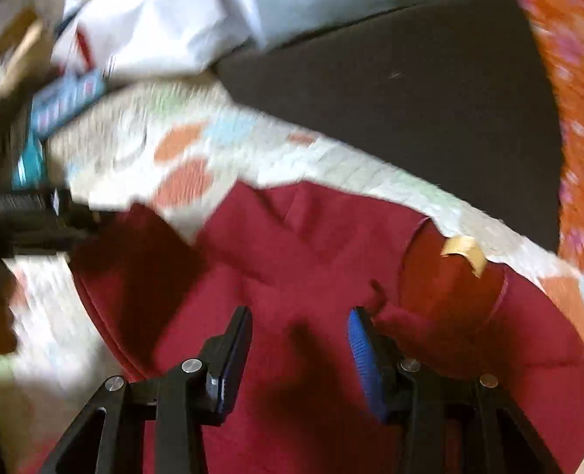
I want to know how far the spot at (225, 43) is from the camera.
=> Approx. 448 mm
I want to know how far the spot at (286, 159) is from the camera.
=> Approx. 311 mm
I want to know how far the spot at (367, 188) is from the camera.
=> Approx. 266 mm
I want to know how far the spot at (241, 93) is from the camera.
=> Approx. 436 mm
